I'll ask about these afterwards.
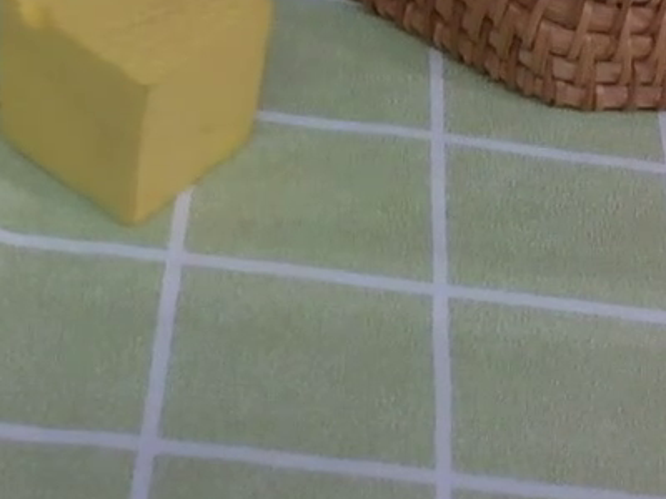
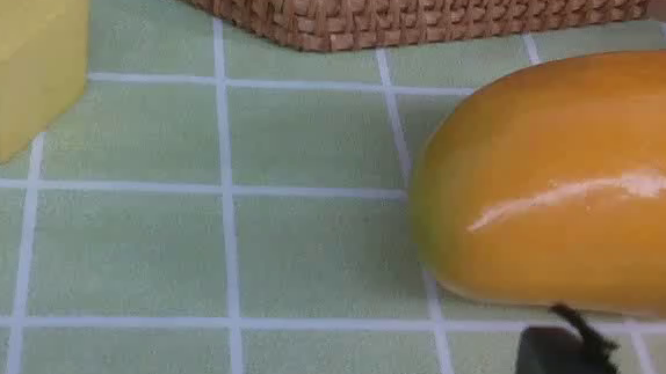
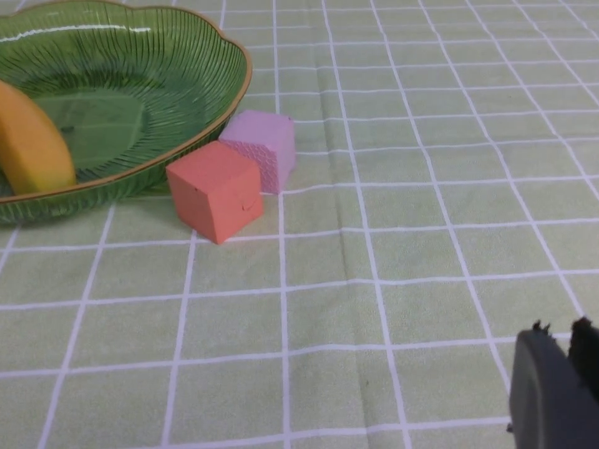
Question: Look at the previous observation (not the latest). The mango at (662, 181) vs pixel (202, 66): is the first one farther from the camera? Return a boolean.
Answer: false

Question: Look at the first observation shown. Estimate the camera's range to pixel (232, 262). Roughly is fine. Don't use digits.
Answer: two hundred sixty-one millimetres

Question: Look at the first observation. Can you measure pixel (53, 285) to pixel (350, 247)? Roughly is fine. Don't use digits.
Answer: fifty-three millimetres

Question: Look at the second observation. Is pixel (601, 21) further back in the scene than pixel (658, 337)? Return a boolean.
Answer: true

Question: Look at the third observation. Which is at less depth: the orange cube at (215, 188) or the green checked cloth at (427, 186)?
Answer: the orange cube

